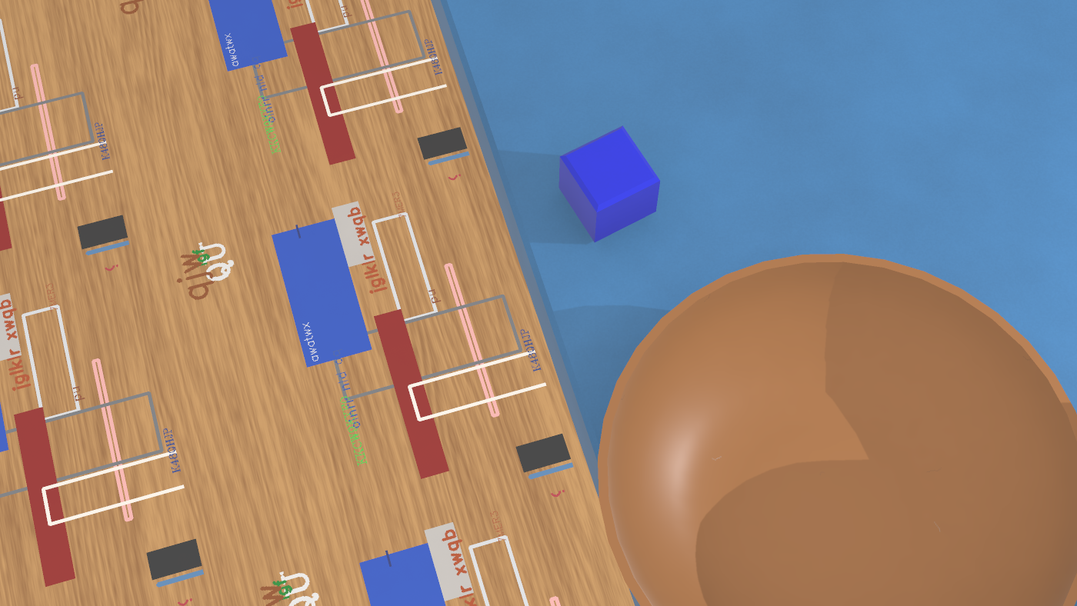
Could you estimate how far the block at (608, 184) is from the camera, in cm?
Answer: 56.9
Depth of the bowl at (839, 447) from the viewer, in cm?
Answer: 55.1
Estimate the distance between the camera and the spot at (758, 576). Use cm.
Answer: 53.2
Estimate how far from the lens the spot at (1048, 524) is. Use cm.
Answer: 52.0
